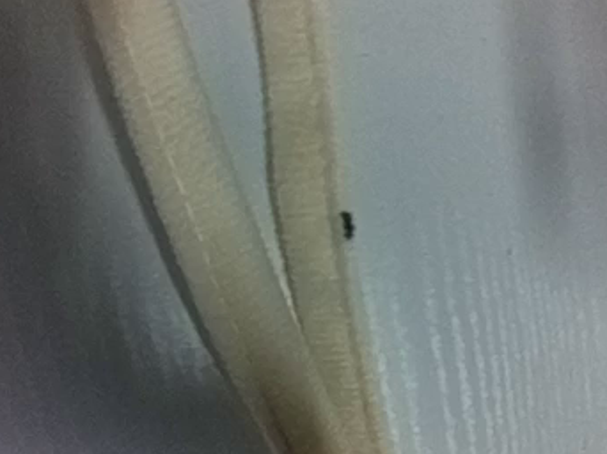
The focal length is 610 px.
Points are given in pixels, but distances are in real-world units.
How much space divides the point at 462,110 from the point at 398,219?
0.02 m

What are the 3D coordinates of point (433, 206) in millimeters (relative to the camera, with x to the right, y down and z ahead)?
(23, -4, 107)

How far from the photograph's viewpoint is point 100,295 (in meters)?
0.09

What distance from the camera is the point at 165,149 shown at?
0.305 ft

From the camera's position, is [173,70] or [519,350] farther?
[519,350]

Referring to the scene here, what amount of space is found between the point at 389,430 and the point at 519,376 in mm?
30

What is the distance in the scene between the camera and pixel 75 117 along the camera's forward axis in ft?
0.29

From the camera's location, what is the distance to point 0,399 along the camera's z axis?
3.45 inches

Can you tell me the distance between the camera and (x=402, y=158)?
105 mm

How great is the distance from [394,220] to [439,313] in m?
0.02

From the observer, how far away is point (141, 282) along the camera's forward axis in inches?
3.67

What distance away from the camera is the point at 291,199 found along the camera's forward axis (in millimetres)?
99

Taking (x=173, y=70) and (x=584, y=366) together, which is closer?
(x=173, y=70)

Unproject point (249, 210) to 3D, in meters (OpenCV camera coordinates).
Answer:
(-0.009, -0.003, 0.097)

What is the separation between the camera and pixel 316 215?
0.327ft

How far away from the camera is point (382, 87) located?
10.3cm

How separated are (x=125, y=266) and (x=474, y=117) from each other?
6.7 cm

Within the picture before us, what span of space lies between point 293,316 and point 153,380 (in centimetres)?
2.6

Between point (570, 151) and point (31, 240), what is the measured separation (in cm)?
10.2

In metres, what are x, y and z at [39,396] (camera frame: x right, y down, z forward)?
(-0.043, 0.027, 0.089)
